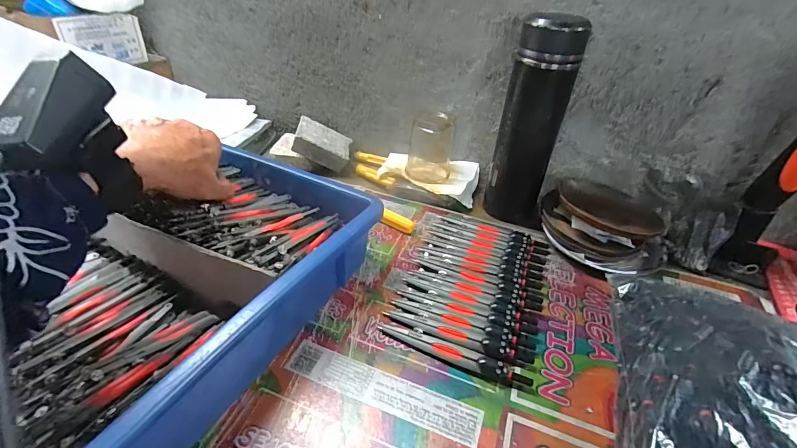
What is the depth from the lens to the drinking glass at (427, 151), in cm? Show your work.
Opposite edges: (434, 110), (426, 183)
Actual size across the view ≈ 9.7 cm
Size in the image = √((434 - 426)² + (183 - 110)²) = 73 px
Focal length ≈ 390 px
Depth = focal length × actual size / size in the image = 390 × 9.7 / 73 = 51.8 cm
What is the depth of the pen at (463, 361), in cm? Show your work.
Opposite edges: (378, 329), (532, 385)
Actual size across the view ≈ 13.5 cm
Size in the image = √((532 - 378)² + (385 - 329)²) = 164 px
Depth = focal length × actual size / size in the image = 390 × 13.5 / 164 = 32.1 cm
